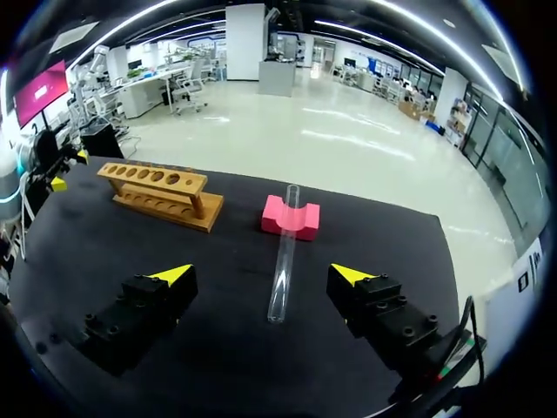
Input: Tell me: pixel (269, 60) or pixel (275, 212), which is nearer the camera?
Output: pixel (275, 212)
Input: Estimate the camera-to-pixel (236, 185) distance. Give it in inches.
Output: 13.4
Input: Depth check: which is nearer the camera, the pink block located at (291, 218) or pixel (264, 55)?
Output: pink block located at (291, 218)
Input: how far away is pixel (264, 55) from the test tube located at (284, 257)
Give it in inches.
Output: 201.4
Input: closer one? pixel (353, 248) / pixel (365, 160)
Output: pixel (353, 248)
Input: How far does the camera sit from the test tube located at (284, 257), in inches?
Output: 9.7
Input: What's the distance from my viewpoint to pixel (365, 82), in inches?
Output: 174.5
